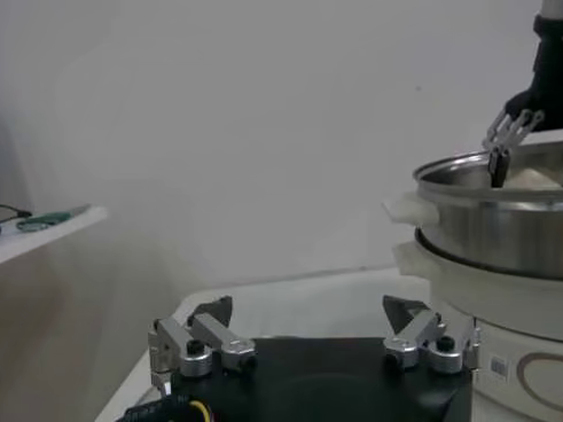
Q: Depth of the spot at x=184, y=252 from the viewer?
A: About 77 centimetres.
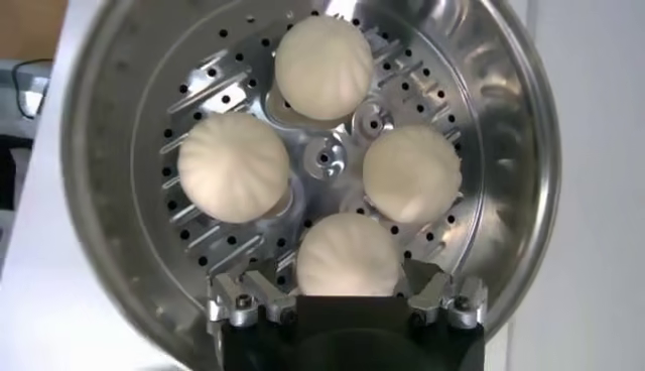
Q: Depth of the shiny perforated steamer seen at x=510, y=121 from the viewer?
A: About 24 centimetres.
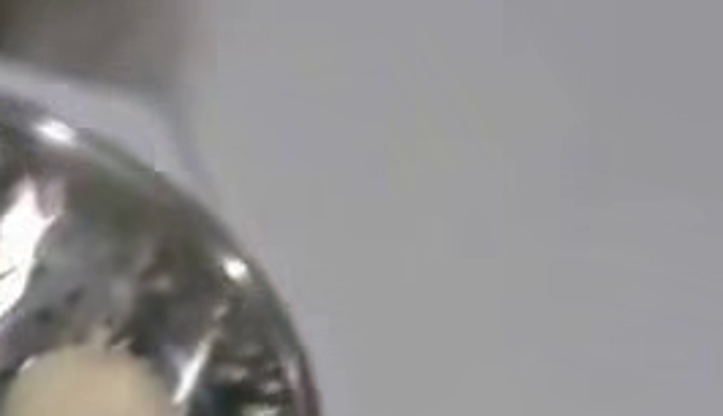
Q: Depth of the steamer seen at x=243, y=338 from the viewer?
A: About 39 centimetres.
